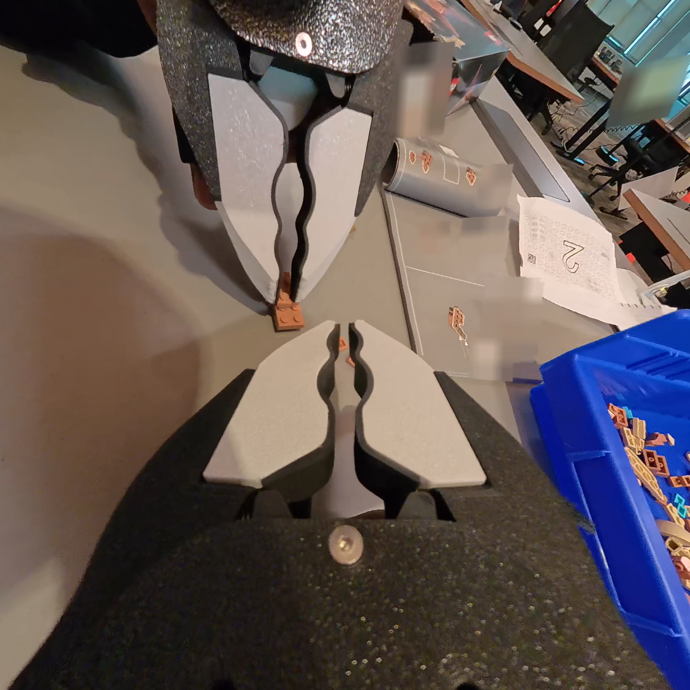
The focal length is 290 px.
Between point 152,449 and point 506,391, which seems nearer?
point 152,449

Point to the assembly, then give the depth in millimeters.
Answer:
(287, 317), 169 millimeters

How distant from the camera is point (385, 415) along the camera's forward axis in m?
0.08

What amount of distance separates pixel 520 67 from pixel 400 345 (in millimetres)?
2570

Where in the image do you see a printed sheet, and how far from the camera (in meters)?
(567, 257), 0.354 meters

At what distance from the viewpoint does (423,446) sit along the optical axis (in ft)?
0.23

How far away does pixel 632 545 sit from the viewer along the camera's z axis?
0.15 metres

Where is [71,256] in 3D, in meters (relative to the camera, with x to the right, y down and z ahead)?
(-0.140, -0.045, 0.148)

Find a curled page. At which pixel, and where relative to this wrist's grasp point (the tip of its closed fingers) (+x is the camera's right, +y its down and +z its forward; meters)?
(440, 175), offset (0.090, -0.149, 0.128)

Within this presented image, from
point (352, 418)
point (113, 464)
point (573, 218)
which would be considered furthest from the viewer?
point (573, 218)

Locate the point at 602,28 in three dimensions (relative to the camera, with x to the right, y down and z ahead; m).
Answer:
(1.971, -2.419, 2.213)

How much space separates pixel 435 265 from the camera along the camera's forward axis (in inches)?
10.18

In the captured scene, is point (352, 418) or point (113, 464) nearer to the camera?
point (113, 464)

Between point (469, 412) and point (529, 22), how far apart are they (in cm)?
433.5

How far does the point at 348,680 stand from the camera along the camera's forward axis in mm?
37

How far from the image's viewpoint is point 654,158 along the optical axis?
3.08m

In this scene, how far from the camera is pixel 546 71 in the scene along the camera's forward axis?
1901mm

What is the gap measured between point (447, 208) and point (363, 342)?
256 mm

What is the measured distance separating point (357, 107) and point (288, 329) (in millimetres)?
114

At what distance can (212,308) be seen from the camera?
0.541 ft
